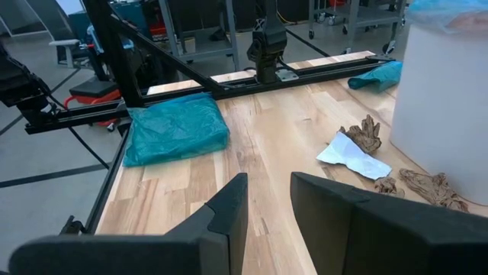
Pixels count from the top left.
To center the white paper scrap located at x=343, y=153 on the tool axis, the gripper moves 15.9 centimetres right and 11.6 centimetres down.
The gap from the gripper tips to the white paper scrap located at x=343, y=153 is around 35.3 centimetres.
